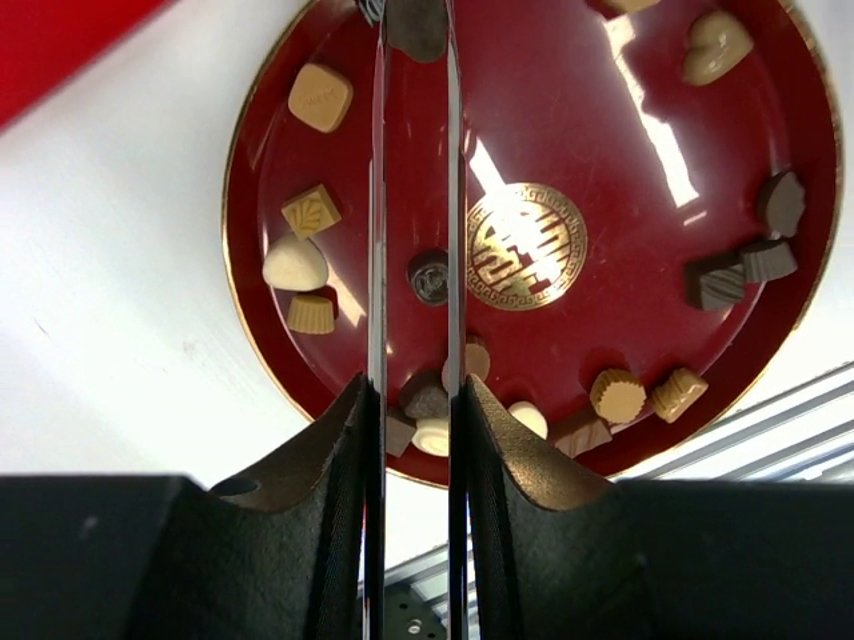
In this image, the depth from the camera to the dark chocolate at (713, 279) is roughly 27cm.
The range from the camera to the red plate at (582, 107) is 25cm.
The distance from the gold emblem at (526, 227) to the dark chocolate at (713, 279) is 10cm.
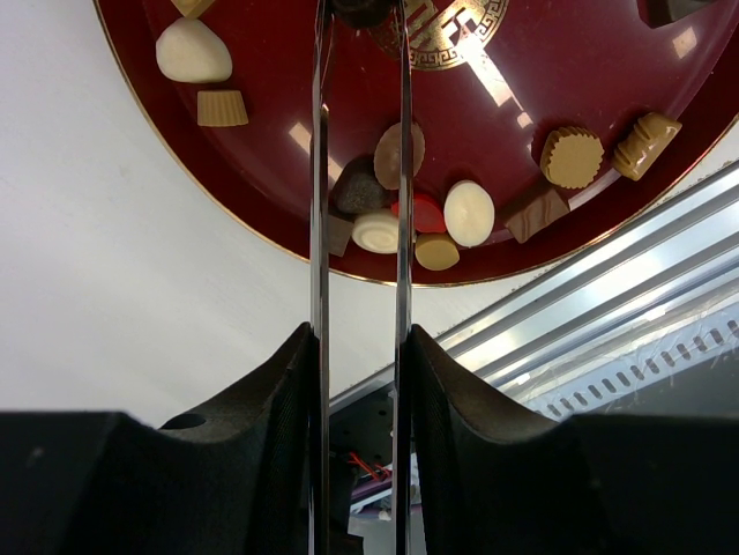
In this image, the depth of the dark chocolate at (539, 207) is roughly 25cm.
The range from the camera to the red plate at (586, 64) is 22cm.
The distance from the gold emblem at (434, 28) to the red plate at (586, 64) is 8cm.
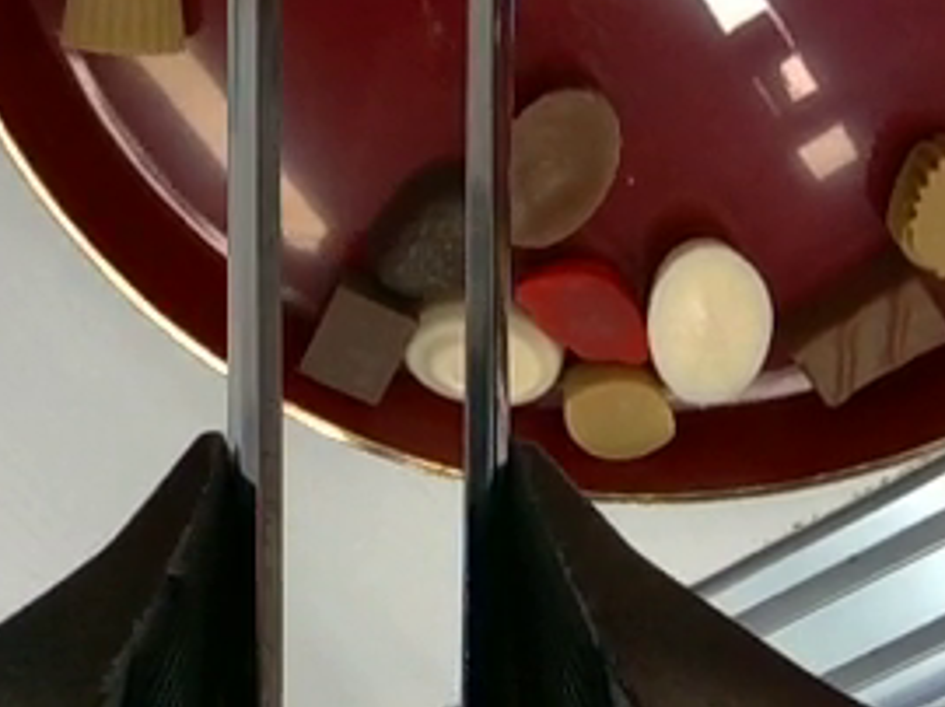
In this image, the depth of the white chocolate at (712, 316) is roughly 30cm.
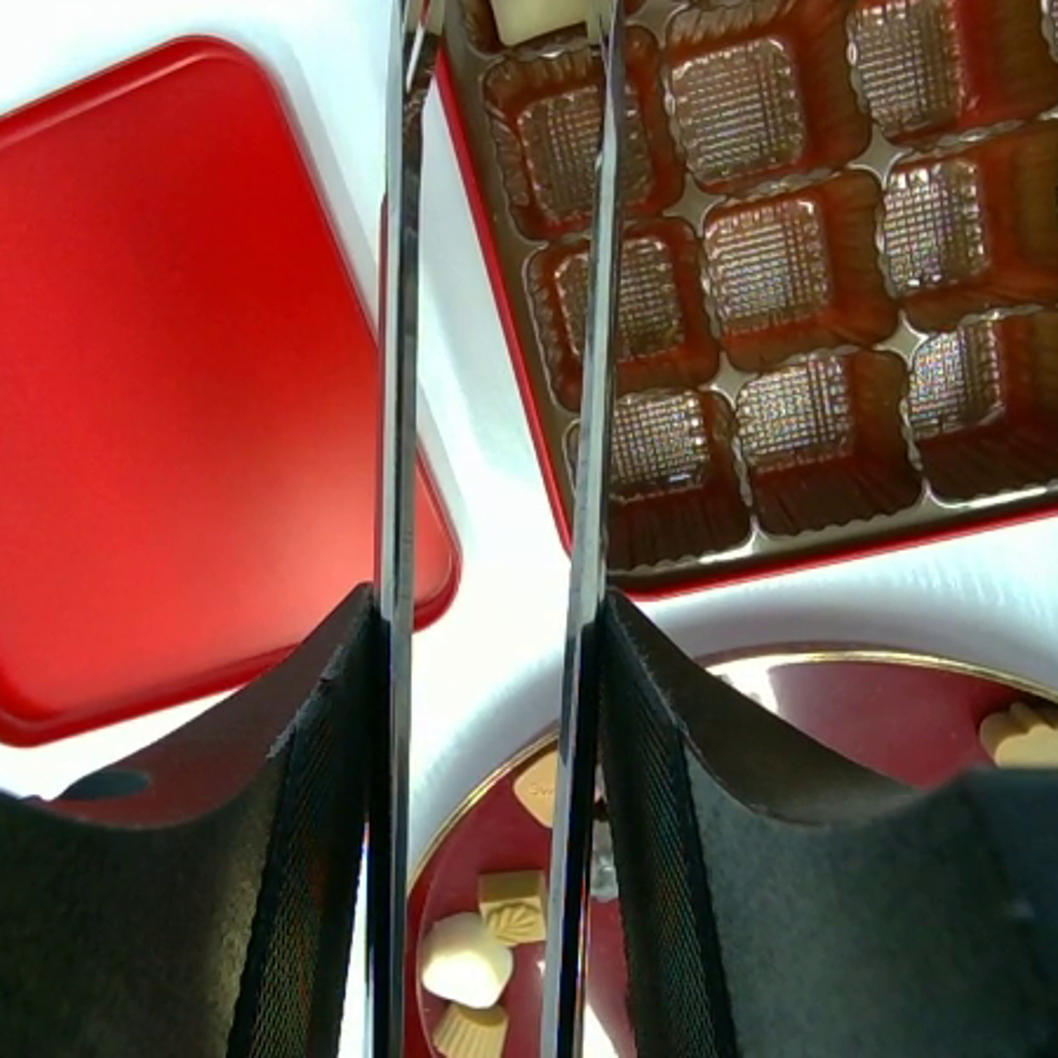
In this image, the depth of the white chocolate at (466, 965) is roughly 32cm.
